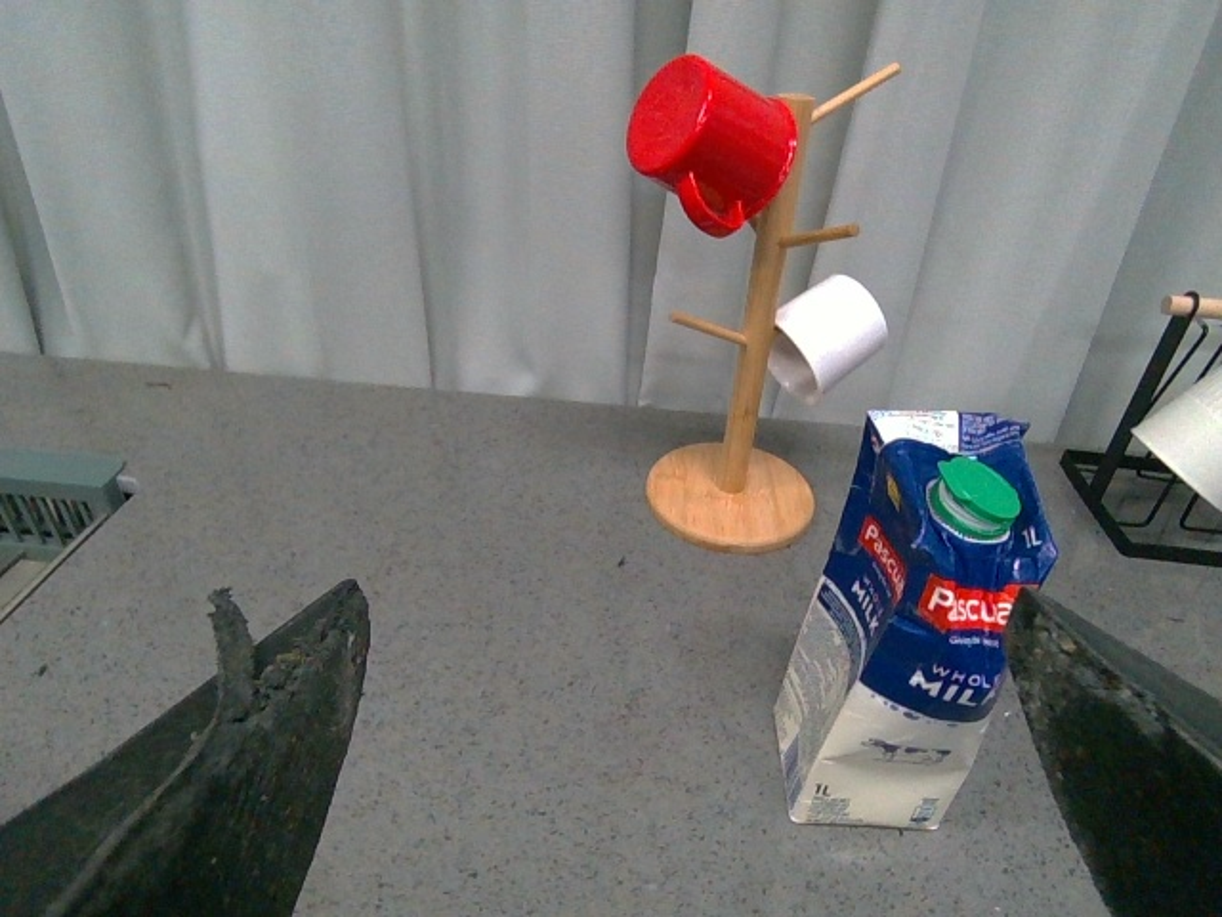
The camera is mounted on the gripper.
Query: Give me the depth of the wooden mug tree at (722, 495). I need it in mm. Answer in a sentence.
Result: The range from the camera to the wooden mug tree at (722, 495) is 587 millimetres.
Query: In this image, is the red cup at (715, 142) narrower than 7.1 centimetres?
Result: No.
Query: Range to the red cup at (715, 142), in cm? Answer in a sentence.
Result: The distance between the lens and the red cup at (715, 142) is 40.0 centimetres.
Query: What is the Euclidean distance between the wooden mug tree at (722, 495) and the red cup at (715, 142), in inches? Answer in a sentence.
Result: The 3D distance between the wooden mug tree at (722, 495) and the red cup at (715, 142) comes to 10.6 inches.
